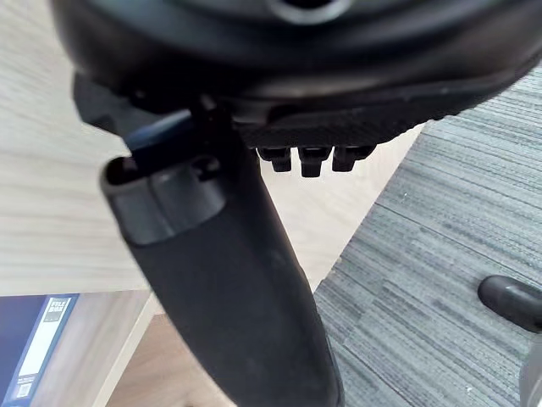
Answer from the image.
Depth to pixel 139,114, please. Use millimetres. Answer in JSON.
=> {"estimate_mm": 50}
How far is pixel 378,118 from where the picture was taken in millimetres? Answer in JSON.
=> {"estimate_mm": 64}
What is the Euclidean distance between pixel 19,258 and pixel 378,118 in millimetres? Answer in JSON.
=> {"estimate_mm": 207}
So which is further, pixel 19,258 or pixel 355,122? Answer in JSON.
=> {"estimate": "pixel 19,258"}
Who's closer to the camera, pixel 386,363 or pixel 160,31? Answer in JSON.
=> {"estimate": "pixel 160,31"}
